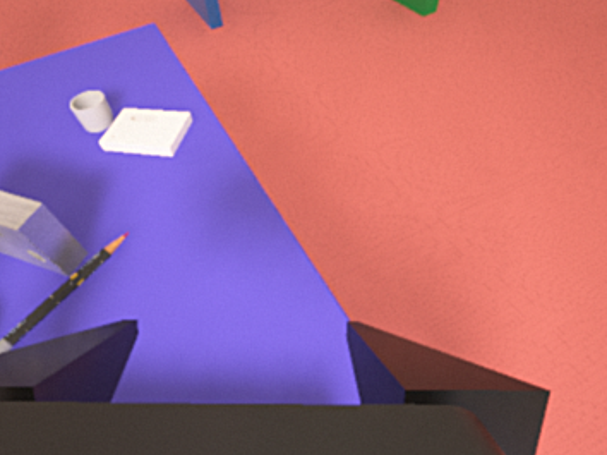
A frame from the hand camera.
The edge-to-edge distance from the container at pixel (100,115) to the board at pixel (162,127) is 1.0 cm.
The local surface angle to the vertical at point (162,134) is 90°.
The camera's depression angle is 54°.
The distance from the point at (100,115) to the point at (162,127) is 6.8 cm.
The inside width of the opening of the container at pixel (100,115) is 3.0 cm.
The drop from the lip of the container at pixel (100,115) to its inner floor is 2.5 cm.
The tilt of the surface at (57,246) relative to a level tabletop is 90°.
